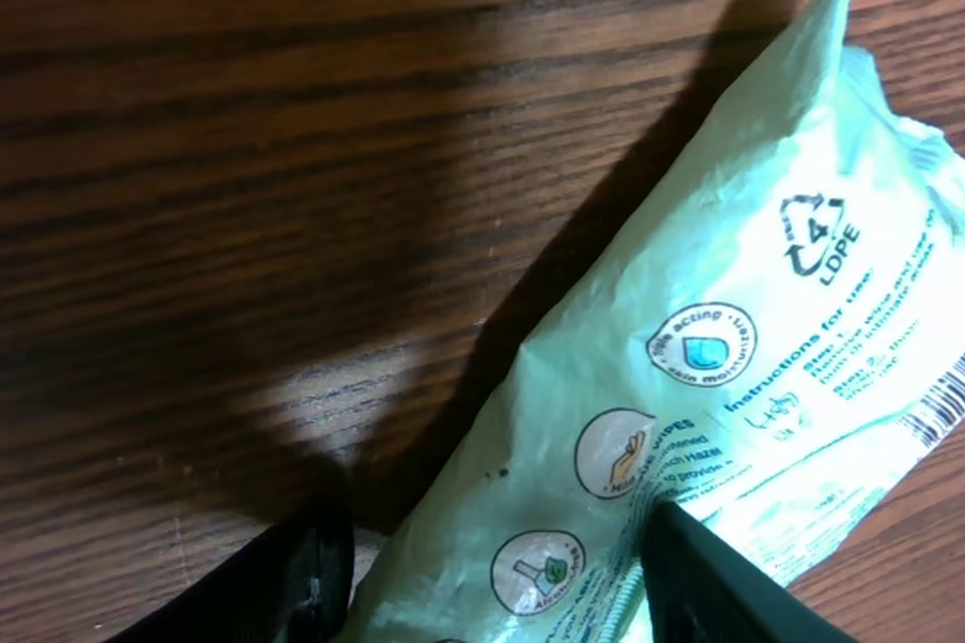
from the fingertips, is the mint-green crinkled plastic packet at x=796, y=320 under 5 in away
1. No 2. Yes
2
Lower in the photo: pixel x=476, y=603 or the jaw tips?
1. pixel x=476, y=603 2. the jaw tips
1
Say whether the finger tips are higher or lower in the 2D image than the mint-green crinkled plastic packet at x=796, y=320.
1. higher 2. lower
2
